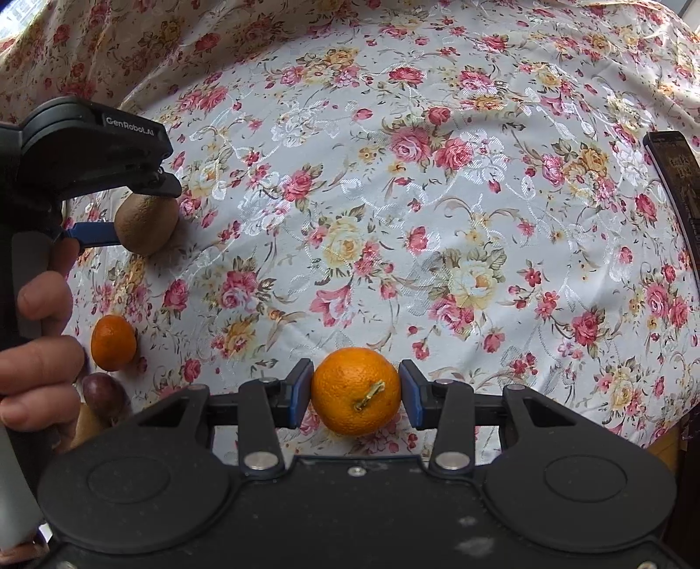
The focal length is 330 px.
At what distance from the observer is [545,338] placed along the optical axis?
0.178 meters

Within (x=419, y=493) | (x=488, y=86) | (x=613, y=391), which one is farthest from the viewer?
(x=488, y=86)

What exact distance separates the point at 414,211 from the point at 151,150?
0.507ft

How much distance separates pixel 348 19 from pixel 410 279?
261 mm

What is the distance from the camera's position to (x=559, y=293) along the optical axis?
179mm

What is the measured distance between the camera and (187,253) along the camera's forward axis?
0.692 ft

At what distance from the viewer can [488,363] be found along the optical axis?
0.180 m

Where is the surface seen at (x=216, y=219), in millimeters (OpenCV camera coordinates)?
(-101, -48, 212)

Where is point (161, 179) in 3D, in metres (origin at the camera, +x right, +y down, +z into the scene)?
(-0.116, -0.064, 0.159)

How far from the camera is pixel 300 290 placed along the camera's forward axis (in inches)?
7.80

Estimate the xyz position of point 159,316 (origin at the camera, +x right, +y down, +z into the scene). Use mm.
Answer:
(-145, 21, 206)

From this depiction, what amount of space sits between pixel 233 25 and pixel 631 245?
1.254 ft

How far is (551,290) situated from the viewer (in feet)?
0.594

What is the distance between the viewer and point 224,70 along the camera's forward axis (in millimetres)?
242

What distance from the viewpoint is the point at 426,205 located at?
0.650ft

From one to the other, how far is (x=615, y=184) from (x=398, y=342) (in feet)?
0.679

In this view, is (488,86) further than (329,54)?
No

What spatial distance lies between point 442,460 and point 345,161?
0.195 m

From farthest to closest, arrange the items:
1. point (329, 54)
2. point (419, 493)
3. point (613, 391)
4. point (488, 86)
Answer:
point (329, 54), point (488, 86), point (613, 391), point (419, 493)

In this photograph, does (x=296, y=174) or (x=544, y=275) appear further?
(x=296, y=174)

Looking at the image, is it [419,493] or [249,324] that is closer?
[419,493]

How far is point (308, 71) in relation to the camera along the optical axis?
0.752 feet

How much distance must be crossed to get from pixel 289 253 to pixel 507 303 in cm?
13.9
